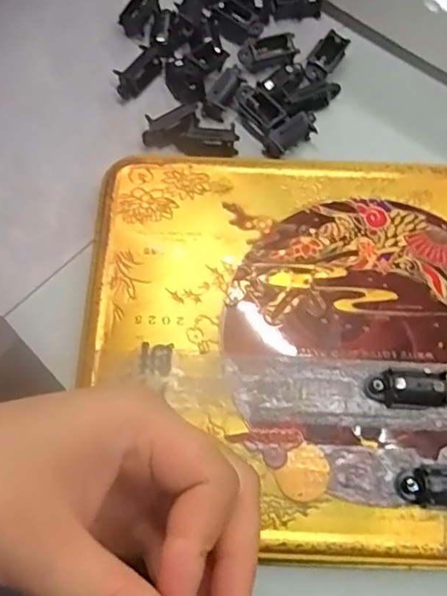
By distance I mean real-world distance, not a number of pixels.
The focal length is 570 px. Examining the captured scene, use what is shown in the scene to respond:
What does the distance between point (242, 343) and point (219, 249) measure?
4.9 centimetres

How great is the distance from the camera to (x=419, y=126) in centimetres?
35.2

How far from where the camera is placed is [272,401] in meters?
0.269

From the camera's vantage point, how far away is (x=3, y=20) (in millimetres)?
356

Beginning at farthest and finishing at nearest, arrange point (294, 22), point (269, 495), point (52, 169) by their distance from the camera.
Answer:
point (294, 22) → point (52, 169) → point (269, 495)

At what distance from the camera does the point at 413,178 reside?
30.6cm

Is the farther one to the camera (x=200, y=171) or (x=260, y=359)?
(x=200, y=171)

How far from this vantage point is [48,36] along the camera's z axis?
0.350m

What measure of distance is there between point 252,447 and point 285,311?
6.5 centimetres

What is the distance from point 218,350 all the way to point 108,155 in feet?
0.440

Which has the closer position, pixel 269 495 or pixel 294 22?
pixel 269 495

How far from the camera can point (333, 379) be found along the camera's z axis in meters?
0.272

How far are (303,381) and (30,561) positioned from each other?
149 millimetres

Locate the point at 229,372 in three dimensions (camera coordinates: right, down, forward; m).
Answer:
(0.003, 0.034, 0.273)

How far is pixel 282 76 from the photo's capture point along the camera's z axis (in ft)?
1.077

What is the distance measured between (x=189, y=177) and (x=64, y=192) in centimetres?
7.3

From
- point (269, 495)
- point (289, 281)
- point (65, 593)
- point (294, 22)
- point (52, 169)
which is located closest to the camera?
point (65, 593)

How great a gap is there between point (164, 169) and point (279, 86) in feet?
0.285

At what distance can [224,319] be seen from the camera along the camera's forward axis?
0.282m

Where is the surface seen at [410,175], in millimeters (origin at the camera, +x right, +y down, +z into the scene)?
(102, -67, 308)

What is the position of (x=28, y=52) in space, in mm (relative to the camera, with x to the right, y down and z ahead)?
(-123, -153, 344)

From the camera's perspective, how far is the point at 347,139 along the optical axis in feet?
1.115
